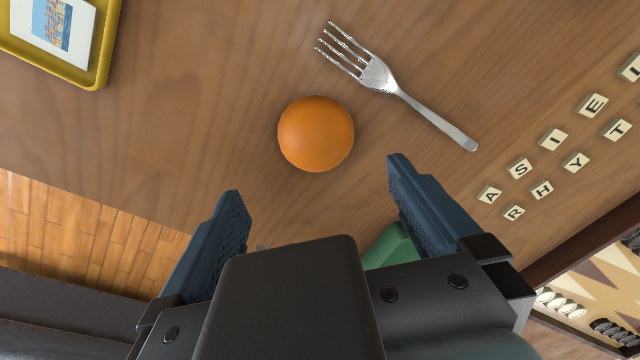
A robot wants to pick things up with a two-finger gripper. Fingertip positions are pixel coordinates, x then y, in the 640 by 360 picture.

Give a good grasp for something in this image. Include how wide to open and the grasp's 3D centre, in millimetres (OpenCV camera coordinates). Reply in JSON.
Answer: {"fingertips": [[269, 139], [363, 127]], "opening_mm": 90, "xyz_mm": [-4, -44, 230]}

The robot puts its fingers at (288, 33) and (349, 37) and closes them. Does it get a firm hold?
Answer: No

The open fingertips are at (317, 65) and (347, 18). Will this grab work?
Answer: Yes

